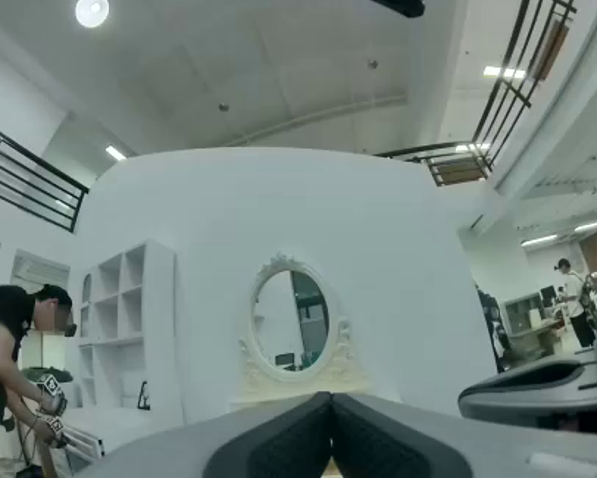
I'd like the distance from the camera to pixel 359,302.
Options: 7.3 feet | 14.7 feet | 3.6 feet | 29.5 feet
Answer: 3.6 feet
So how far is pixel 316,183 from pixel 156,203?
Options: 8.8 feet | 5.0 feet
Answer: 5.0 feet
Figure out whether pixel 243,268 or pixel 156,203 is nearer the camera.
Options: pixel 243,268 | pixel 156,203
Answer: pixel 243,268
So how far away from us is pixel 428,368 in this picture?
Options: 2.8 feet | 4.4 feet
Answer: 2.8 feet
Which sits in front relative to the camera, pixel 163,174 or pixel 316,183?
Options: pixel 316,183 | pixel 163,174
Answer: pixel 316,183
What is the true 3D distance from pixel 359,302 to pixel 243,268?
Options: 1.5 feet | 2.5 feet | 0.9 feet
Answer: 2.5 feet
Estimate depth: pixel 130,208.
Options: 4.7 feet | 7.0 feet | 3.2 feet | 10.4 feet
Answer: 7.0 feet
